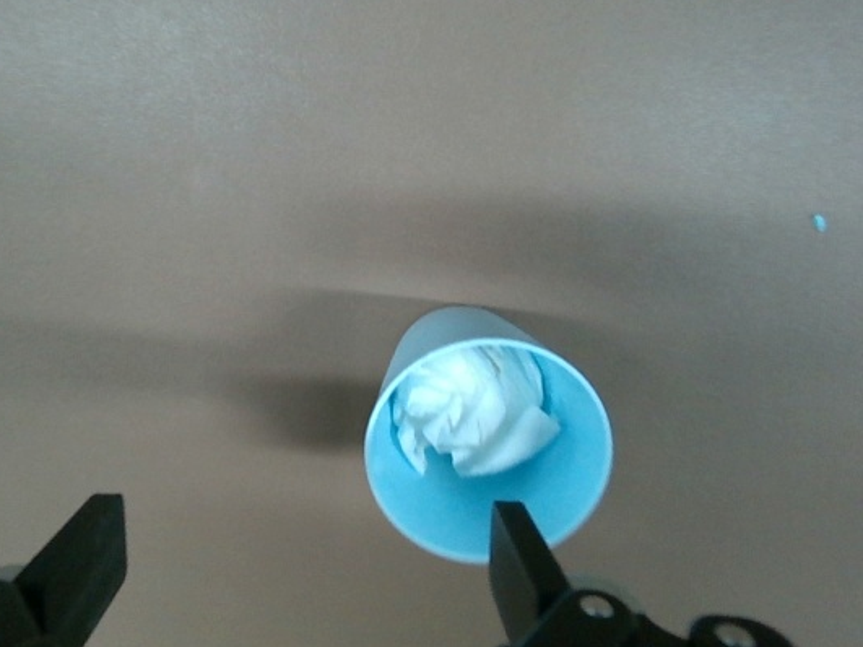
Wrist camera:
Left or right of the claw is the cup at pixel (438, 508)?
Right.
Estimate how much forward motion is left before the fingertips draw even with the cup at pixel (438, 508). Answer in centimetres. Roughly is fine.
About 6 cm.
